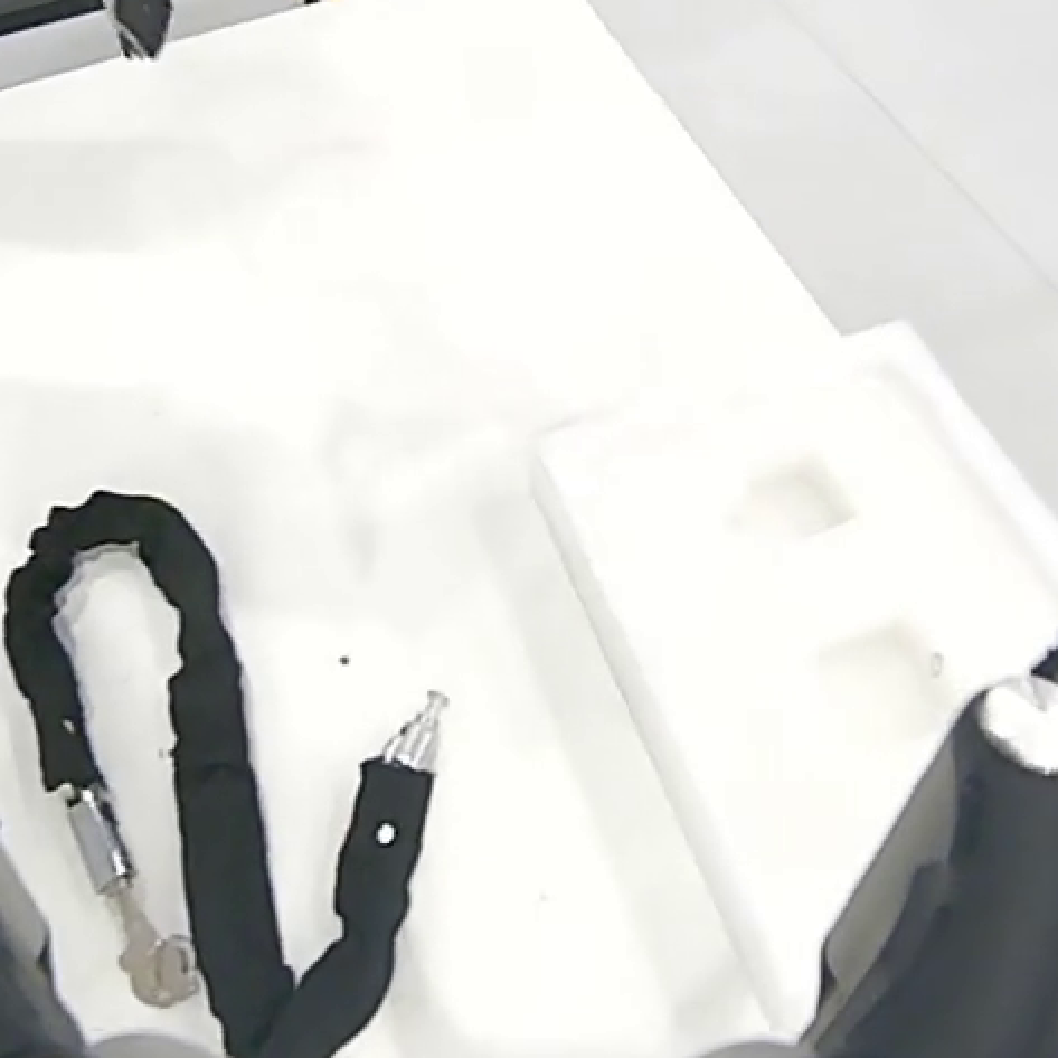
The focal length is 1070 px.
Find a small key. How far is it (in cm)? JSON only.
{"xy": [159, 962], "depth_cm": 41.7}
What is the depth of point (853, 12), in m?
1.662
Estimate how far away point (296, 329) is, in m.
0.593
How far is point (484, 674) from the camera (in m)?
0.484
